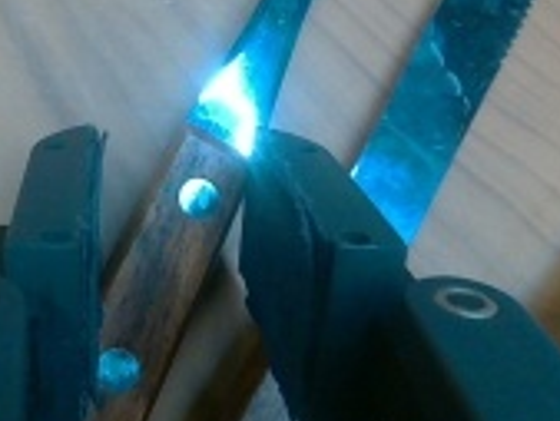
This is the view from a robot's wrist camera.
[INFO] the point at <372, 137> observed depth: 12.5 centimeters
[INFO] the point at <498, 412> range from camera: 6.2 centimeters
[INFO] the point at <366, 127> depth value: 12.9 centimeters
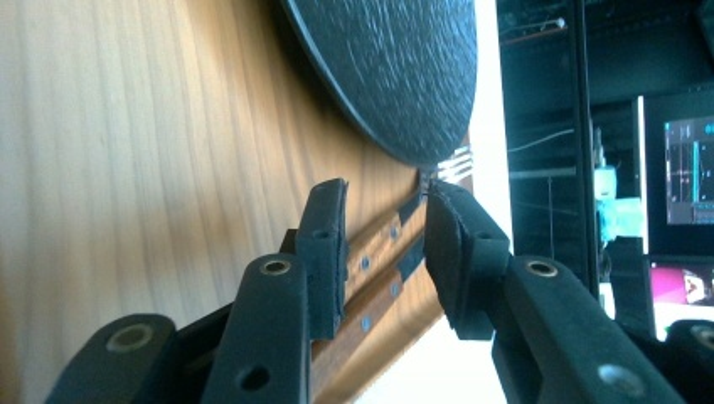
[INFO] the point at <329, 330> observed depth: 7.7 centimeters
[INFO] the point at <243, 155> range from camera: 11.6 centimeters
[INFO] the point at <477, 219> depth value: 8.0 centimeters
